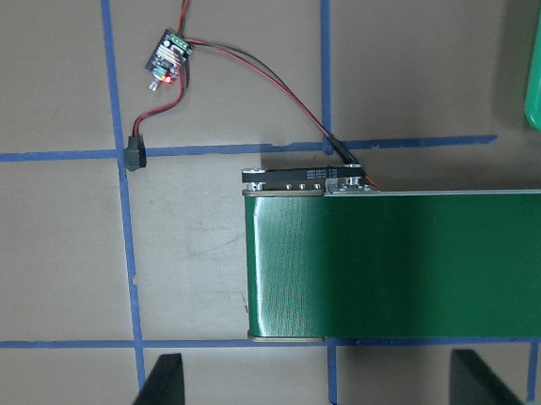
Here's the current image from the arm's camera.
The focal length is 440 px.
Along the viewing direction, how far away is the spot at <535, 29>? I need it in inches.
Depth: 17.8 inches.
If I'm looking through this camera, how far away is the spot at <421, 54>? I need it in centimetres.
It's roughly 46.6 centimetres from the lens.
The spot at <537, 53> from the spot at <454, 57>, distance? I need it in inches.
I get 3.1 inches.
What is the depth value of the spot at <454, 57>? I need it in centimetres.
46.4 centimetres, roughly.
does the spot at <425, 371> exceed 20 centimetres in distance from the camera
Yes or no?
yes
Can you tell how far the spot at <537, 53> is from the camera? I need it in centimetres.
Looks like 43.4 centimetres.
